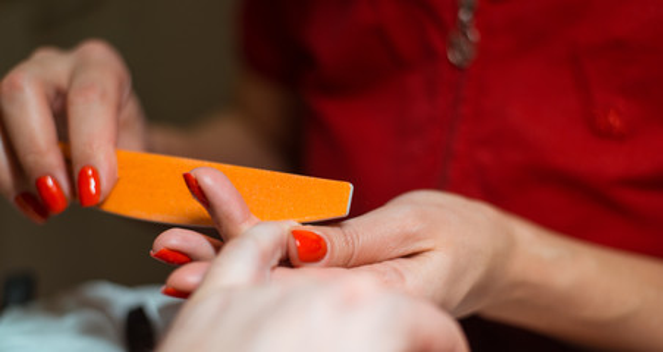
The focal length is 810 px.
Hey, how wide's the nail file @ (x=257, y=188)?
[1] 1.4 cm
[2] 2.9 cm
[2]
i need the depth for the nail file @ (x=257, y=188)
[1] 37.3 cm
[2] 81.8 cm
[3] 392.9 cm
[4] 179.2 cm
[1]
